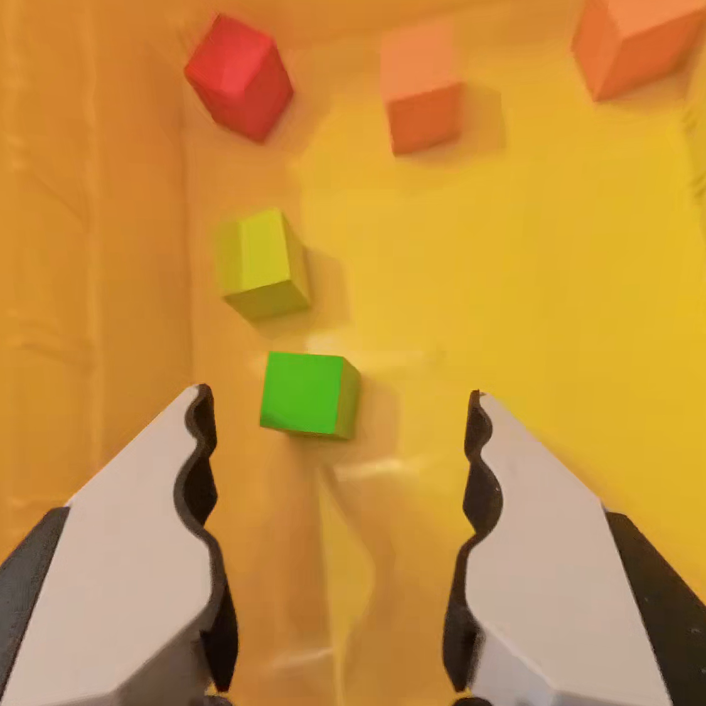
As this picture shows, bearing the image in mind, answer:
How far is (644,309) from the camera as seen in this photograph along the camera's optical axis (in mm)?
175

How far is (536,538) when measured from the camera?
0.263 feet

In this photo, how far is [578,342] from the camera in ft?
0.577

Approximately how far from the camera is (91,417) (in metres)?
0.144

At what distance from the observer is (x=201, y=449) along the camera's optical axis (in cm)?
10.3

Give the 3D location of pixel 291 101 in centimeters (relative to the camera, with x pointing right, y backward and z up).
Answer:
(-2.4, -22.2, 9.5)

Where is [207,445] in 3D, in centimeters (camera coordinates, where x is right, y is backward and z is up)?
(-3.1, -10.5, -2.1)

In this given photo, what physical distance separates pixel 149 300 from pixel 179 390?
0.108 ft

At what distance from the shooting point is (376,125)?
0.212 m

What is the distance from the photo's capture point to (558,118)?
0.654 ft

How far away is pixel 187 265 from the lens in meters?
0.209

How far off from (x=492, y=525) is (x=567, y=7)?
20.2cm

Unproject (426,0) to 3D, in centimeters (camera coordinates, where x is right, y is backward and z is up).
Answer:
(2.7, -21.4, 12.5)

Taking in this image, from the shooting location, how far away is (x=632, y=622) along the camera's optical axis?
66 millimetres

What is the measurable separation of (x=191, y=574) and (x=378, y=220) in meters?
0.156
